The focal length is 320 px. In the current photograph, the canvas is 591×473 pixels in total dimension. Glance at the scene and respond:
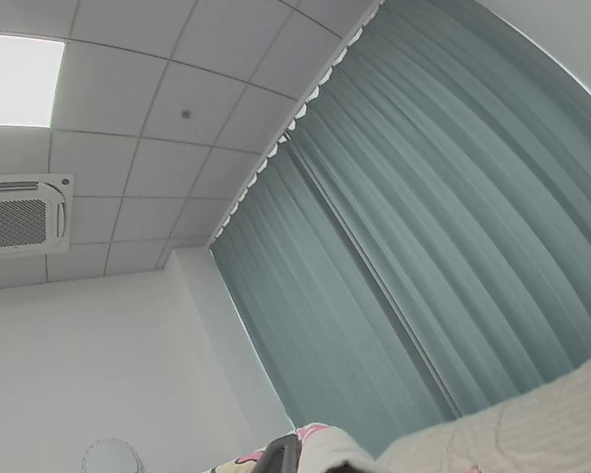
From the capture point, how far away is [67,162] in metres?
1.941

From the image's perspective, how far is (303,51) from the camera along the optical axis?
2.197 m

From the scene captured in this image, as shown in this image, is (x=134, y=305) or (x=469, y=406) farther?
(x=134, y=305)

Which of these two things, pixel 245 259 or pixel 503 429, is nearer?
pixel 503 429

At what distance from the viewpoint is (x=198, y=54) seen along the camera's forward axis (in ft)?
6.067

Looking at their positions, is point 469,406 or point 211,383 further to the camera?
point 211,383

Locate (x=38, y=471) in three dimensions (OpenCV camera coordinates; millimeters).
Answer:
(-2036, 1770, 1676)

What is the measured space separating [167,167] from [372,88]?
5.481 ft

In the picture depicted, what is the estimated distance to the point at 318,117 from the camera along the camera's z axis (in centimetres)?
250.4

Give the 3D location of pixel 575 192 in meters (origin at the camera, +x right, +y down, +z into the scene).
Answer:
(1.404, -0.255, 1.299)

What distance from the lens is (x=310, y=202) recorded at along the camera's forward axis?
8.460ft

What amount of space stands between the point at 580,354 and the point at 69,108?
3.186 metres

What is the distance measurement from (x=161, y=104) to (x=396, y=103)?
61.14 inches

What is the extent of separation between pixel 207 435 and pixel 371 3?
12.714 feet

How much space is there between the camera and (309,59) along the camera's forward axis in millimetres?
2275

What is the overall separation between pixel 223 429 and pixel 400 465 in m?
2.068

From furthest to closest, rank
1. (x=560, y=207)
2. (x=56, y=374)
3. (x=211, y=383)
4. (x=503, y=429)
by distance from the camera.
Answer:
1. (x=211, y=383)
2. (x=56, y=374)
3. (x=560, y=207)
4. (x=503, y=429)

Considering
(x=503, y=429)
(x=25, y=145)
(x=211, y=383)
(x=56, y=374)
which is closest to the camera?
(x=503, y=429)

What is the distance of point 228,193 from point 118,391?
214.6 centimetres

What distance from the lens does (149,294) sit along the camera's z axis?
3.310 metres

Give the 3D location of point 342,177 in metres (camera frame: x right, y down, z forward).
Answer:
(0.347, -0.432, 2.342)

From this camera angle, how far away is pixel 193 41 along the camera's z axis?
1.762 m

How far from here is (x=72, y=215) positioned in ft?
7.569
